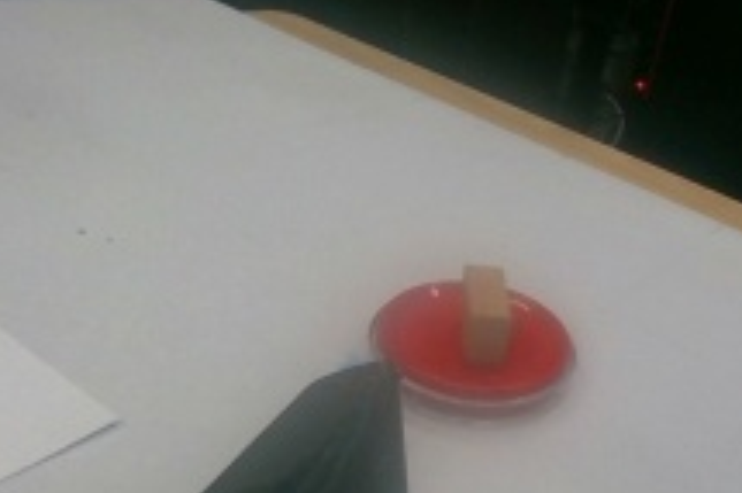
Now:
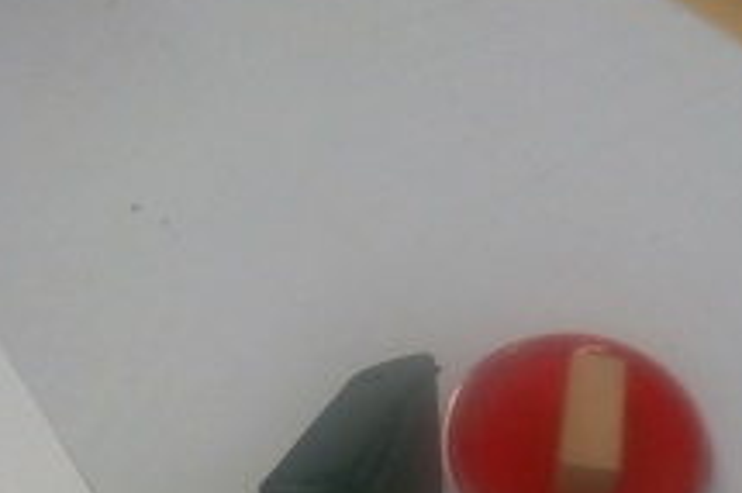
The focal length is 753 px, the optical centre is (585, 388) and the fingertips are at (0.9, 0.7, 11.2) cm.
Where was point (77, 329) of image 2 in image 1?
[46, 301]
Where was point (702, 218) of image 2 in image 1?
[538, 231]
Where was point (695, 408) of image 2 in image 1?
[558, 322]
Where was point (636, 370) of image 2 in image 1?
[510, 297]
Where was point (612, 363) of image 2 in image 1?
[496, 269]
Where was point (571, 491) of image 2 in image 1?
[477, 346]
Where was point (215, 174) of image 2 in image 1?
[146, 211]
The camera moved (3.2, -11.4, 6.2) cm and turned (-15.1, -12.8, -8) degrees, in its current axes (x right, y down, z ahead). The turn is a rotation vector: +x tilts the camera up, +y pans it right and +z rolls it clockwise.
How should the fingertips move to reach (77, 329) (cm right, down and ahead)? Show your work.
In image 1: (46, 301)
Lens distortion: small
Without the rotation = (46, 301) rotated by (15.1, 12.8, 8) degrees = (269, 51)
Shift in y = 51 - 329 = -278 px
Pixels from centre = 51 - 388 = -337 px
Depth = (focal length * move down - pixels from centre * move ahead) / shift = (753 * (-11.4) - (-337) * 6.2) / (-278) = (-8584.2 - (-2089.4)) / (-278) = -6494.8 / (-278) = 23.4 cm
Right of the camera ≈ -16.0 cm
Down from the camera ≈ -1.9 cm
From the fingertips = (right, down, depth) - fingertips = (-16.0, -1.9, 23.4) - (0.9, 0.7, 11.2) = (-16.9, -2.6, 12.2) cm
Between the fingers? no
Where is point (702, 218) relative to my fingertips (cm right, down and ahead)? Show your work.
In image 1: (538, 231)
Lens distortion: small
Without the rotation = (538, 231) rotated by (15.1, 12.8, 8) degrees = (752, 9)
Shift in y = 9 - 218 = -209 px
Pixels from centre = 9 - 388 = -379 px
Depth = (focal length * move down - pixels from centre * move ahead) / shift = (753 * (-11.4) - (-379) * 6.2) / (-209) = (-8584.2 - (-2349.8)) / (-209) = -6234.4 / (-209) = 29.8 cm
Right of the camera = (x - centre x) * depth / focal length = (702 - 585) * 29.8 / 753 = 4.6 cm
Down from the camera = (y - centre y) * depth / focal length = (218 - 388) * 29.8 / 753 = -6.7 cm
From the fingertips = (right, down, depth) - fingertips = (4.6, -6.7, 29.8) - (0.9, 0.7, 11.2) = (3.7, -7.4, 18.6) cm
Between the fingers? no
